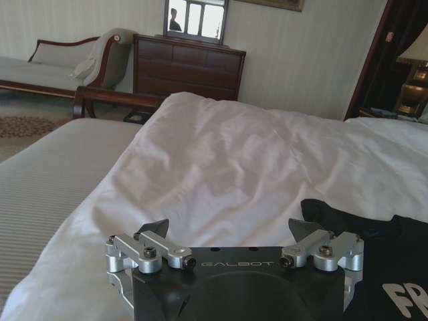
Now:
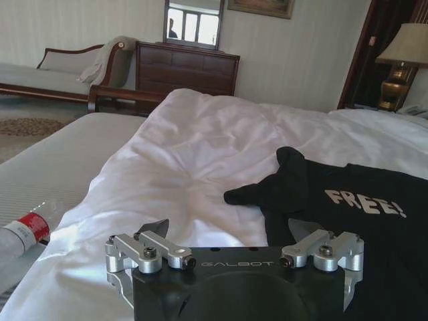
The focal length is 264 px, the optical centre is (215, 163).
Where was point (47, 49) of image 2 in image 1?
[39, 41]
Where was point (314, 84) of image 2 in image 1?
[324, 83]
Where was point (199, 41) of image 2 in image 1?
[202, 34]
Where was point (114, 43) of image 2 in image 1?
[109, 35]
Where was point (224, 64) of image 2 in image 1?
[228, 60]
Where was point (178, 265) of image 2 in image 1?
moved
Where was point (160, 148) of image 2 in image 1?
[139, 205]
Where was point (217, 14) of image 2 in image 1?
[222, 5]
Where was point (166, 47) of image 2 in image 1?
[166, 40]
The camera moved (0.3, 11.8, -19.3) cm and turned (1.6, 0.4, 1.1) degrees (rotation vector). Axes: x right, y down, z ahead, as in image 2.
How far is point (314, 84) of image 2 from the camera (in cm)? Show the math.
Match in image 1: (324, 83)
Lens distortion: small
With the camera's turn undone = (324, 83) rotated by (-1.6, -0.4, -1.1) degrees = (320, 89)
Shift in x = 320 - 314 = 6 px, too small to triangulate
Depth by eye ≈ 359.8 cm
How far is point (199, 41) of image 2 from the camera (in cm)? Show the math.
Match in image 1: (202, 34)
Lens distortion: small
With the camera's turn undone = (202, 34) rotated by (-1.6, -0.4, -1.1) degrees = (198, 43)
Shift in y = 43 - 41 = 2 px, too small to triangulate
Depth by eye ≈ 328.6 cm
